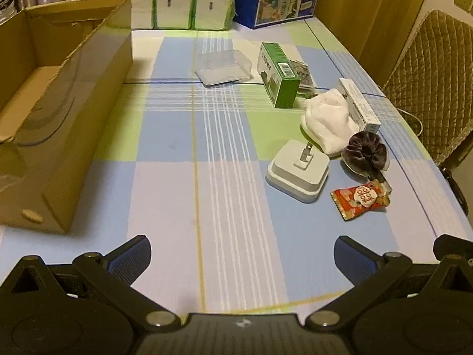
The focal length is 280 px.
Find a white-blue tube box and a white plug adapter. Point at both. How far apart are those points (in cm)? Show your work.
White-blue tube box: at (359, 104), depth ~ 40.5 cm
White plug adapter: at (298, 171), depth ~ 30.3 cm
Difference in the image plane ~ 15.9 cm
Depth difference = 40.5 - 30.3 = 10.2 cm
Straight-line distance = sqrt(difference in the image plane**2 + depth difference**2) = sqrt(15.9**2 + 10.2**2) = 18.9 cm
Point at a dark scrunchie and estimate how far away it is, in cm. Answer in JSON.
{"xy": [365, 155], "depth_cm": 34.0}
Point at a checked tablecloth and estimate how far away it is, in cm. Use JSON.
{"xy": [213, 194], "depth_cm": 30.1}
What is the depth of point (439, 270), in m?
0.069
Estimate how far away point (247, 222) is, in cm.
28.5
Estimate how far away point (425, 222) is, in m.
0.317
